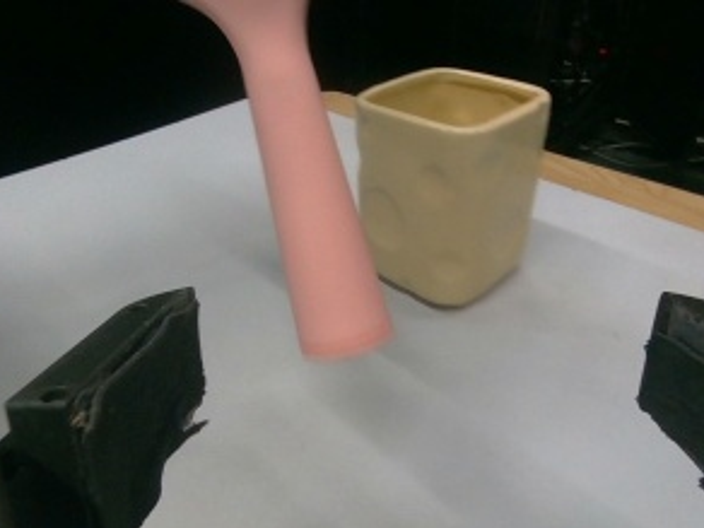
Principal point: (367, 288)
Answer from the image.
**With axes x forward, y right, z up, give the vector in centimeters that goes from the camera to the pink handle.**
(14.9, -0.8, -0.9)

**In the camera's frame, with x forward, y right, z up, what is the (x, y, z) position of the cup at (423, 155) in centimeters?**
(25.2, 2.6, 6.4)

